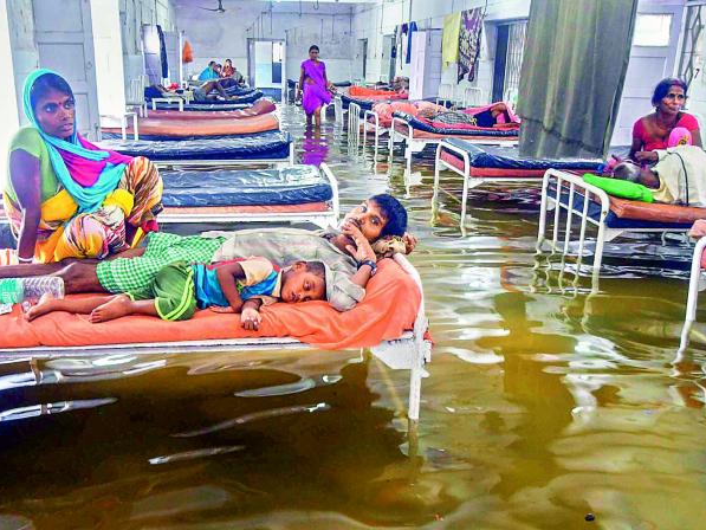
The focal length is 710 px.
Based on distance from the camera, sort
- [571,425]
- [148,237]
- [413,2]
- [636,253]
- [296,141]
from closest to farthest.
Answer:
1. [571,425]
2. [148,237]
3. [636,253]
4. [296,141]
5. [413,2]

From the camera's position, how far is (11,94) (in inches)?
204

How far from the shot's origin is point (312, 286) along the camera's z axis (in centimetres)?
305

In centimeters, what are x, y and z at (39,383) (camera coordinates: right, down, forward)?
(-145, 55, 325)

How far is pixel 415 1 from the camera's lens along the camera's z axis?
51.3ft

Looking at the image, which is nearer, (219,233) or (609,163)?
(219,233)

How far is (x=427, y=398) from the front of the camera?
10.6ft

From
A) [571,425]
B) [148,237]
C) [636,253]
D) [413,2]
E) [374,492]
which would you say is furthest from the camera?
[413,2]

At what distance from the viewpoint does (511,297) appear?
4561 mm

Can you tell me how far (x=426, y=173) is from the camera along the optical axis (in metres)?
9.50

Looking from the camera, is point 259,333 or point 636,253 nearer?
point 259,333

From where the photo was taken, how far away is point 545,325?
4.10 metres

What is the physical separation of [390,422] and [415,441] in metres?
0.18

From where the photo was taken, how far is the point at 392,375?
3.44 m

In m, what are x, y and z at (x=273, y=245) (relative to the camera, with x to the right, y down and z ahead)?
(-0.37, -0.09, 3.33)

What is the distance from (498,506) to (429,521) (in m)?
0.26

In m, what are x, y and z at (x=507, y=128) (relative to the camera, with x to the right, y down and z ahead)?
(2.01, -1.78, 9.28)

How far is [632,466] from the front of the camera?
2716 millimetres

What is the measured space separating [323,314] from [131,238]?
48.2 inches

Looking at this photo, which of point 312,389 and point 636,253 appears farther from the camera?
point 636,253

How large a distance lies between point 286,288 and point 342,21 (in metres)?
22.0

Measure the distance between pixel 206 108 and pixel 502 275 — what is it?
24.7 feet

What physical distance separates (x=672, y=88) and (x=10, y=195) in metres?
5.01
